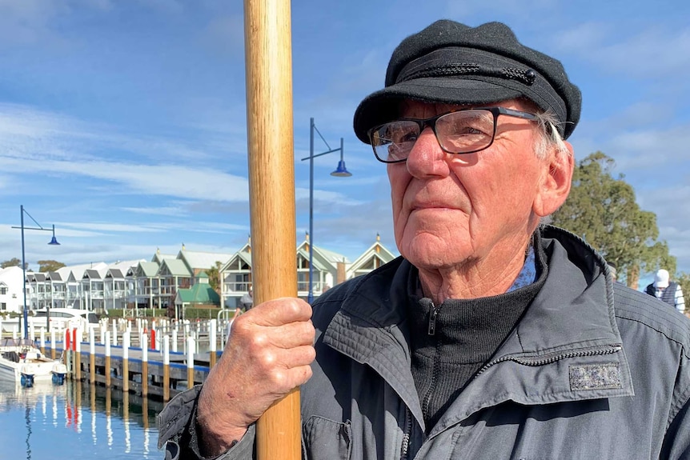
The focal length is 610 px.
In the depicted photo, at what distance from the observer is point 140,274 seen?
7319 centimetres

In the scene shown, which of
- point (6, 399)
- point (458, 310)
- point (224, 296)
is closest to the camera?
point (458, 310)

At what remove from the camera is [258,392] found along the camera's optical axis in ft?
5.70

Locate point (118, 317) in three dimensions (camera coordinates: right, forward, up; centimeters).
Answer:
(-2192, 5916, -846)

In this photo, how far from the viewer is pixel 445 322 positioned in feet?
6.78

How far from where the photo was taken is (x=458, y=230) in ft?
6.57

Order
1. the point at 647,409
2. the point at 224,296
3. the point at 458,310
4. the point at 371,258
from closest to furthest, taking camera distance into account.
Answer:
the point at 647,409
the point at 458,310
the point at 371,258
the point at 224,296

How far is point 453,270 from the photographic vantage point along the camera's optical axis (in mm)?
2098

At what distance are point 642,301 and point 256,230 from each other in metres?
1.27

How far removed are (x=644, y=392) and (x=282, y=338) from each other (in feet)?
3.44

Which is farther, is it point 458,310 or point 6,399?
point 6,399

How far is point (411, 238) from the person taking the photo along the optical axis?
206 cm

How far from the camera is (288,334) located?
171 cm

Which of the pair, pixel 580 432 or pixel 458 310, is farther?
pixel 458 310

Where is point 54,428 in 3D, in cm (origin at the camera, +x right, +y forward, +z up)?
(-877, 1841, -599)

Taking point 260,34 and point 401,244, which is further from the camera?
point 401,244

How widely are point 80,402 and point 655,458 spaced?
78.2 feet

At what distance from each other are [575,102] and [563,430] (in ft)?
3.69

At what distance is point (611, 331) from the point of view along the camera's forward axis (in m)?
1.85

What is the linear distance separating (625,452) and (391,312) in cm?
88

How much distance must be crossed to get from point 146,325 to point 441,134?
45.3 meters

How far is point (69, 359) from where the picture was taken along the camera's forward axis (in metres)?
27.7

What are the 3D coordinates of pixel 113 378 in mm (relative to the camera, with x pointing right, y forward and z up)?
(-9480, 24969, -6091)
